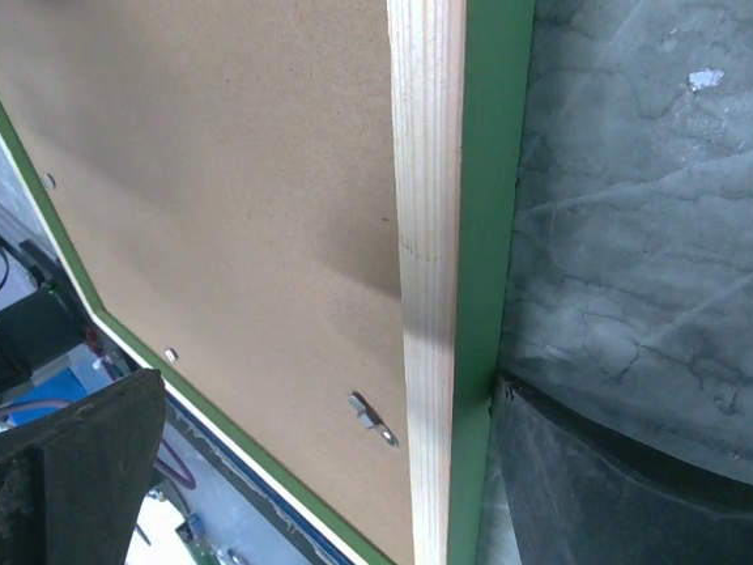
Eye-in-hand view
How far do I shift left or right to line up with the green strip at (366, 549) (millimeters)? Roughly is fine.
right 15 millimetres

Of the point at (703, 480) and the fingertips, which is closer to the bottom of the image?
the point at (703, 480)

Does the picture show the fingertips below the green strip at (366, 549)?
no

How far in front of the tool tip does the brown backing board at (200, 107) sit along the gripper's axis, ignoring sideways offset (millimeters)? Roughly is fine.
75 millimetres

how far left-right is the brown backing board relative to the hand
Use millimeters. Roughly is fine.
left 39 millimetres

